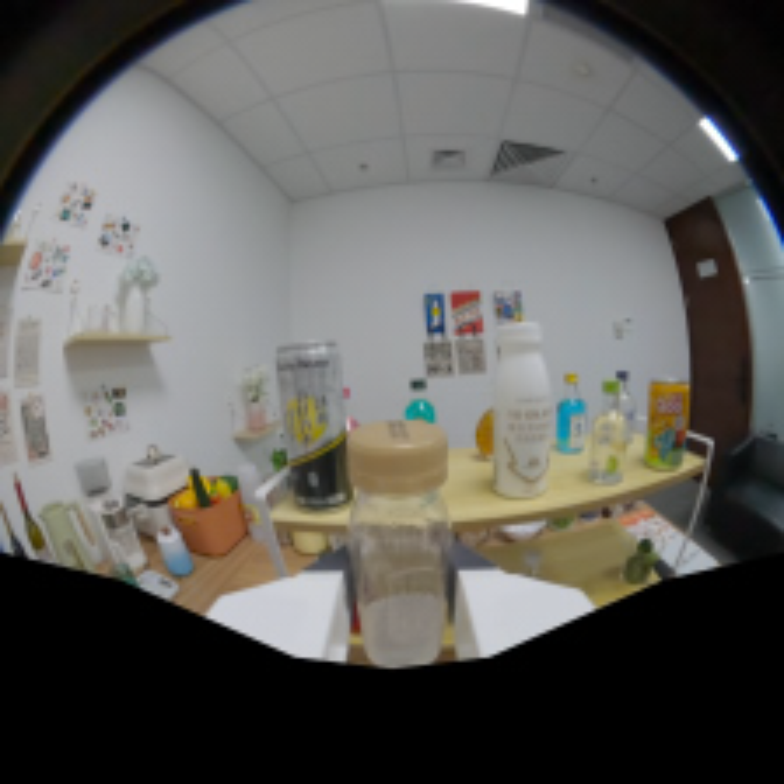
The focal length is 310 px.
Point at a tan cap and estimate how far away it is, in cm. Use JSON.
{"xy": [393, 460], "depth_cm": 8.5}
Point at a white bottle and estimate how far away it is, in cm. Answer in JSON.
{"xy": [523, 397], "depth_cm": 22.6}
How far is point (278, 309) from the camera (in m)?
1.914
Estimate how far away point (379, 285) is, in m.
2.038
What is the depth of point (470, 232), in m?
1.936
